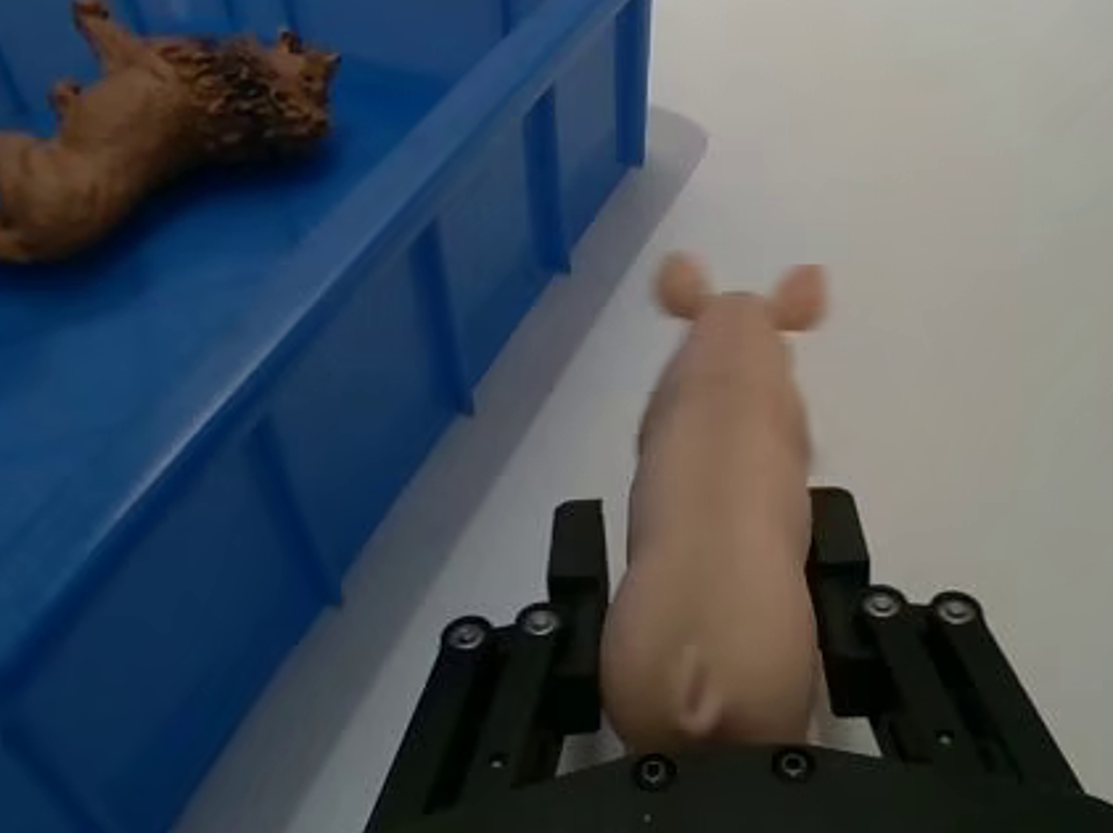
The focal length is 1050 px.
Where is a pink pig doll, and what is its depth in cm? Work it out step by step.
Pixel: (723, 503)
Edge pixels: (631, 502), (811, 503)
Size in the image = sqrt((811 - 631)^2 + (503 - 502)^2) = 180 px
Physical size ≈ 2.8 cm
Distance from the camera = focal length * physical size / size in the image = 1050 * 2.8 / 180 = 16.3 cm
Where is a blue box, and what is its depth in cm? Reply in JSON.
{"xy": [508, 130], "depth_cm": 20.5}
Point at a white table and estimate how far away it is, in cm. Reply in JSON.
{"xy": [1103, 157], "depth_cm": 31.2}
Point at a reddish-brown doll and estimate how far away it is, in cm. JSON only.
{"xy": [112, 136], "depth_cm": 25.2}
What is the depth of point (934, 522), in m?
0.215
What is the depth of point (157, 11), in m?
0.320
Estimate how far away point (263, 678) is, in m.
0.179
